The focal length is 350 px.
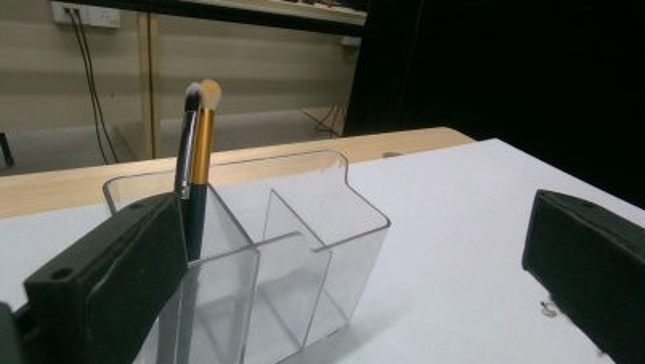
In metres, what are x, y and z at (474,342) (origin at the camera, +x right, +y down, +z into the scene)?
(0.106, 0.112, 0.243)

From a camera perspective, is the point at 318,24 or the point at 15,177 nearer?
the point at 15,177

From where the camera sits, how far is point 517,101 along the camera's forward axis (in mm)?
1158

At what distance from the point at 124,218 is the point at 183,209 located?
86 millimetres

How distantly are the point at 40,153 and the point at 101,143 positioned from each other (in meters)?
0.21

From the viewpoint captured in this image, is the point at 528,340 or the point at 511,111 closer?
the point at 528,340

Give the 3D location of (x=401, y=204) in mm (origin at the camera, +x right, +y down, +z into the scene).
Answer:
(86, 24, 380)

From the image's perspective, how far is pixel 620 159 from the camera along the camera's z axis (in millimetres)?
933

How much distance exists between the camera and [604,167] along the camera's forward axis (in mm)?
966

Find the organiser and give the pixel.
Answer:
(300, 254)

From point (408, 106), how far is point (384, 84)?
0.16 m

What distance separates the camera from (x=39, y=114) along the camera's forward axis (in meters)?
1.12

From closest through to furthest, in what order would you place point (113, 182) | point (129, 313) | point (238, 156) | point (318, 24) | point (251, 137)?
point (129, 313), point (113, 182), point (238, 156), point (318, 24), point (251, 137)

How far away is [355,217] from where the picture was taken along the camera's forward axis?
0.690ft

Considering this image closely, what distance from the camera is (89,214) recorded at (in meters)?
0.27

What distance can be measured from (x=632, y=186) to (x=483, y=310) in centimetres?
95.2

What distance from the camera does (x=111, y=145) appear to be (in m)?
1.44

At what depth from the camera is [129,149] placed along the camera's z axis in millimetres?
1507
